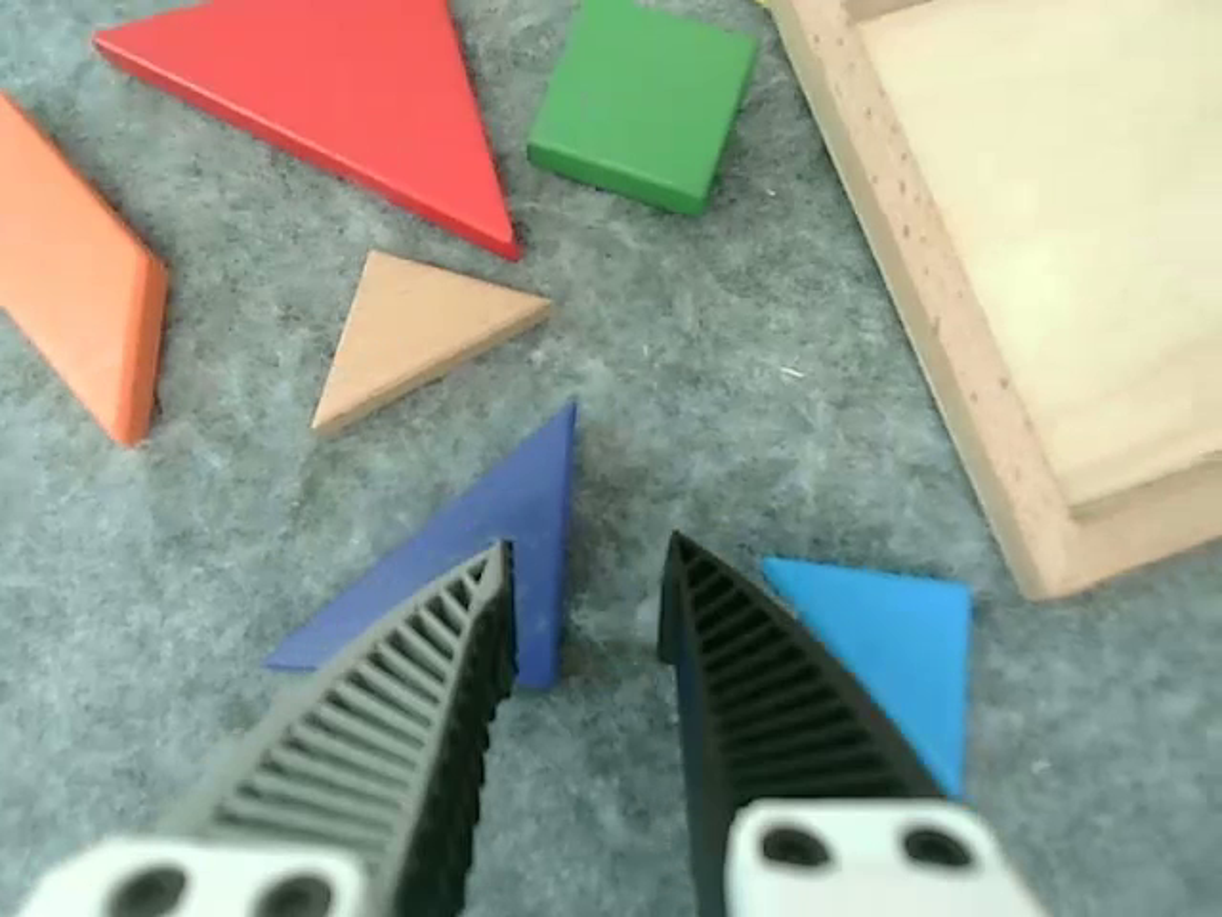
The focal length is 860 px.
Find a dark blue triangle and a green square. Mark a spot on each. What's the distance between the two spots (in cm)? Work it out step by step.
Dark blue triangle: at (516, 505), depth ≈ 14.4 cm
Green square: at (646, 86), depth ≈ 16.2 cm
Difference across the image ≈ 8.1 cm
Depth difference = 16.2 − 14.4 = 1.8 cm
Distance = √(difference across the image² + depth difference²) = √(8.1² + 1.8²) = 8.3 cm
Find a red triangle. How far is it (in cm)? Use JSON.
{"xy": [354, 85], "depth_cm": 16.3}
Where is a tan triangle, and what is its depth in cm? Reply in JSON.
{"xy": [422, 319], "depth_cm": 15.1}
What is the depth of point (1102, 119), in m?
0.166
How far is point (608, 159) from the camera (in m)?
0.159
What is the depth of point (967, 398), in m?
0.145
